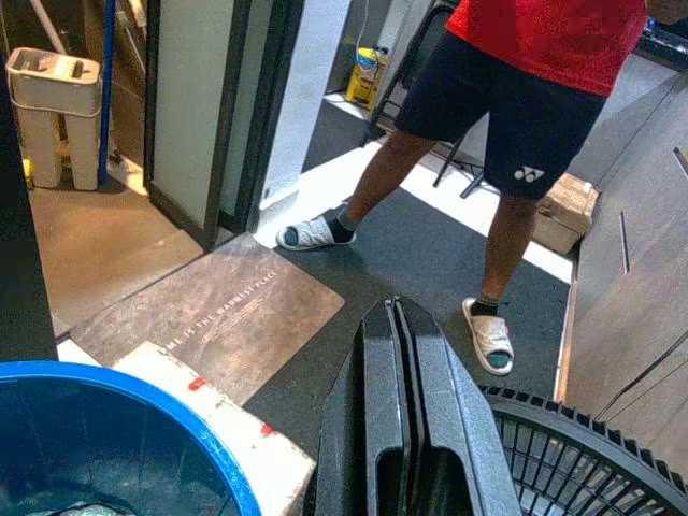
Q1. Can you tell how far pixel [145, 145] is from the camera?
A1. Around 117 cm

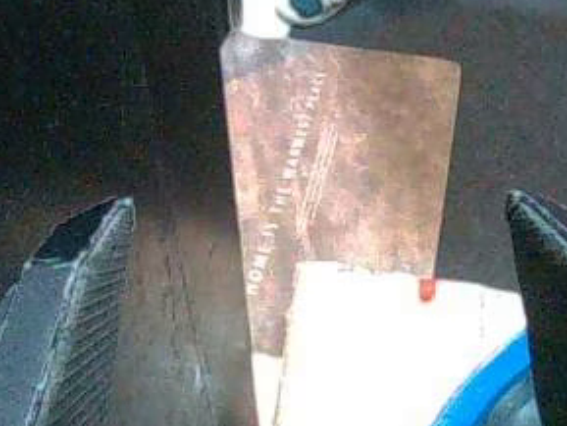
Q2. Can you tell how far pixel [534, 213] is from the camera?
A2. Around 11 cm

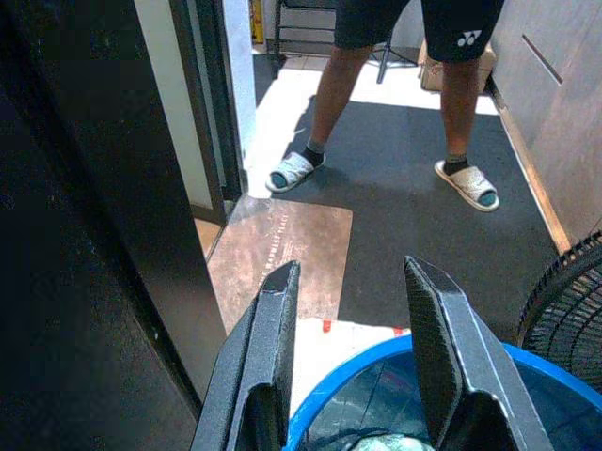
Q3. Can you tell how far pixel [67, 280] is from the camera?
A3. Around 20 cm

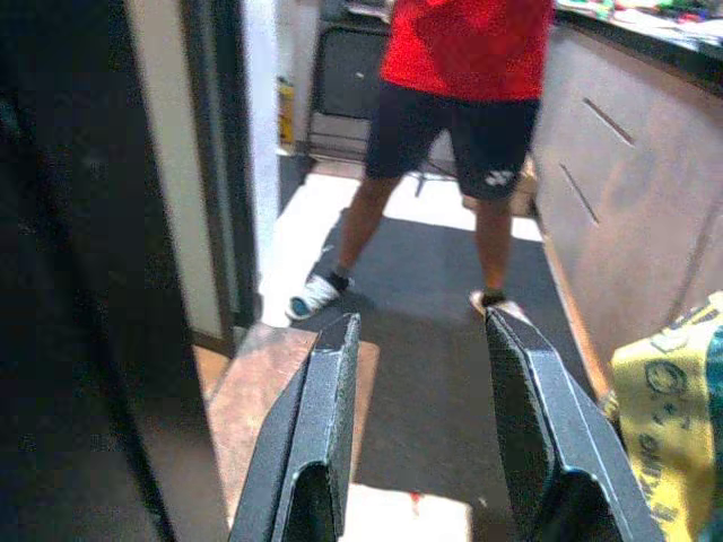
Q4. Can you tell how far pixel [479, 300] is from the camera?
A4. Around 146 cm

